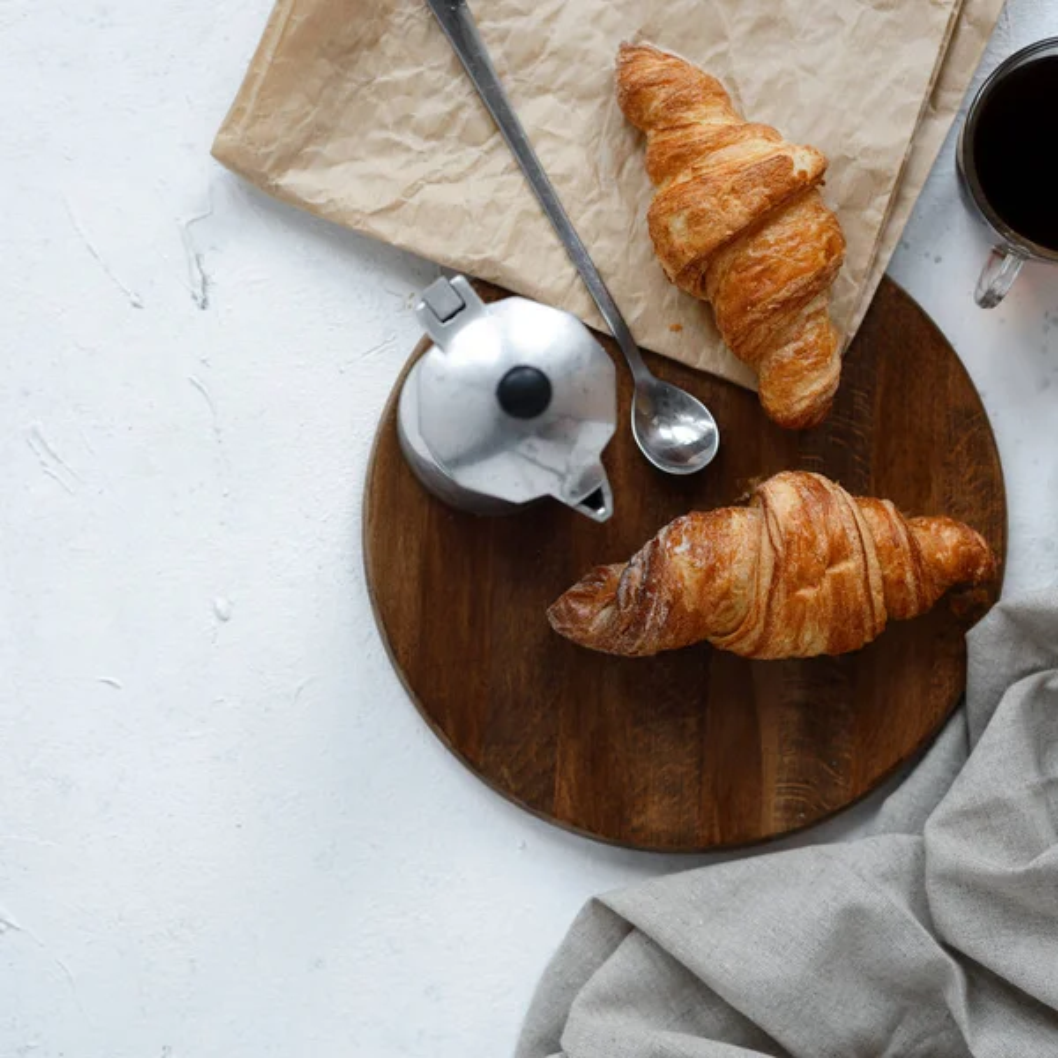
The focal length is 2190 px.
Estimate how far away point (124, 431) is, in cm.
82.3
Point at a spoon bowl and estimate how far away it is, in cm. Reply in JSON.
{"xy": [672, 427], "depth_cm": 80.7}
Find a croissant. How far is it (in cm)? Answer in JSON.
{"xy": [774, 577], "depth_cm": 76.9}
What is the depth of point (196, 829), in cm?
82.2
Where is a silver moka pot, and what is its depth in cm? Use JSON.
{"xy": [508, 404], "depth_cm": 71.3}
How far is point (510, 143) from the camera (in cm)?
80.7
